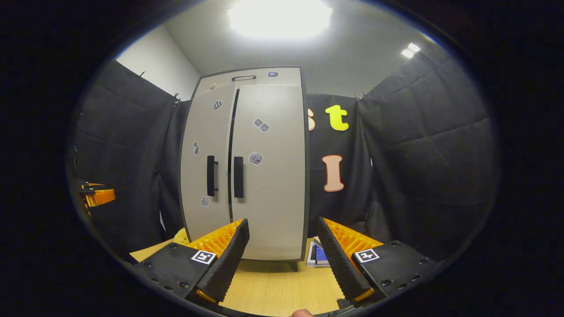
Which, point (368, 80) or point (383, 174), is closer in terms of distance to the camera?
point (383, 174)

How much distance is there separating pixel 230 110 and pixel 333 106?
98.8 centimetres

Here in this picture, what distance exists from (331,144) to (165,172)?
4.638 ft

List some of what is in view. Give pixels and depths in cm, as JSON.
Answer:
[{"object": "cabinet", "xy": [264, 176], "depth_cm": 44.8}, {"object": "handles", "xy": [239, 177], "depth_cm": 41.3}]

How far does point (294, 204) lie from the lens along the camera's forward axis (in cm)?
45.1

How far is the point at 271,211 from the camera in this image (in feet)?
1.448

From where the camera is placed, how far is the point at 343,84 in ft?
3.832

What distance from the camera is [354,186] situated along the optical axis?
0.994 metres

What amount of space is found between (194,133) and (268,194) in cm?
39.3

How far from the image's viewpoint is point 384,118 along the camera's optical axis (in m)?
0.758

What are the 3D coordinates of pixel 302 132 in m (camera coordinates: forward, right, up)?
(0.477, 0.069, 0.117)

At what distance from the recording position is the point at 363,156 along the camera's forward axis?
39.81 inches

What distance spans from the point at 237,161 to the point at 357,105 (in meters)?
1.269

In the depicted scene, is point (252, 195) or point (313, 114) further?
point (313, 114)

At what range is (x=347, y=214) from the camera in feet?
3.172

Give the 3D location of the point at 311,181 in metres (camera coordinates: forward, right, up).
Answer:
(1.007, 0.210, -0.161)

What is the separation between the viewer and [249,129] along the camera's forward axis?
1.500ft

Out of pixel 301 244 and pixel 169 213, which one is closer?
pixel 301 244
